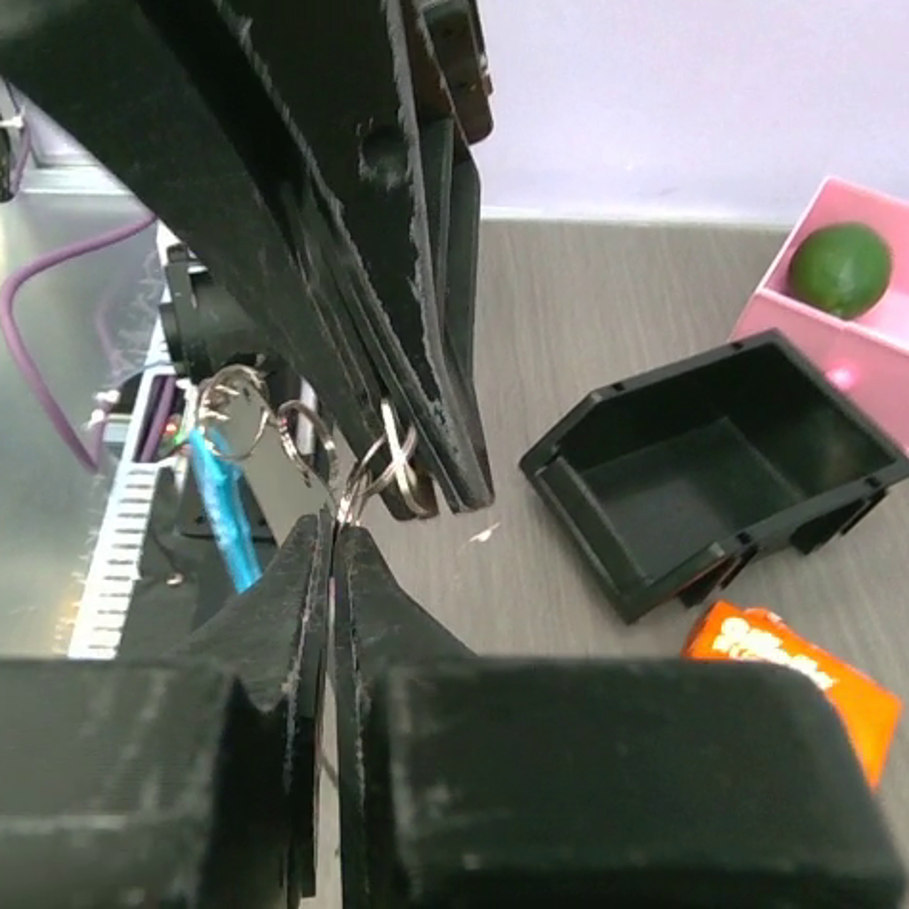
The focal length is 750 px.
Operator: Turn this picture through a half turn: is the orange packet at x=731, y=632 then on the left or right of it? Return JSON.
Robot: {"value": "left"}
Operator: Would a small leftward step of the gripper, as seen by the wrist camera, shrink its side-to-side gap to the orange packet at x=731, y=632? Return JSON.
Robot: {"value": "no"}
